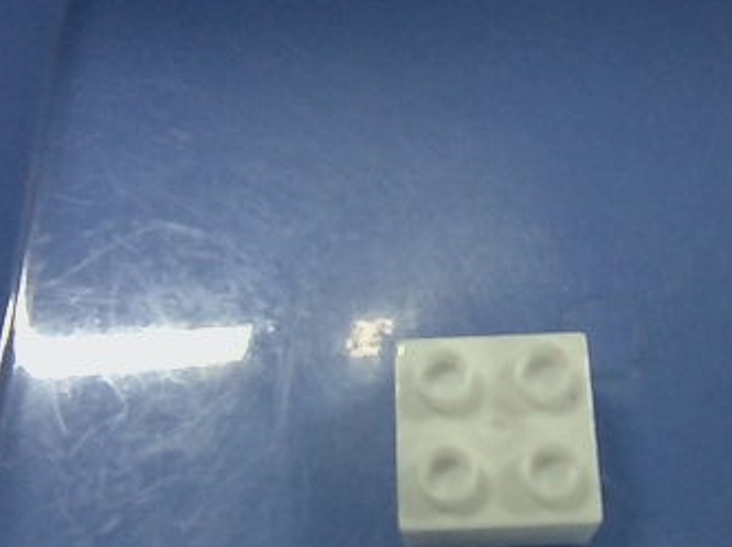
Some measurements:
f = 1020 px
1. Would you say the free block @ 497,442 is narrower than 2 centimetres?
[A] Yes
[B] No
B
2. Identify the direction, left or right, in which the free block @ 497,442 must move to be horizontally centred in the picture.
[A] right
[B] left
B
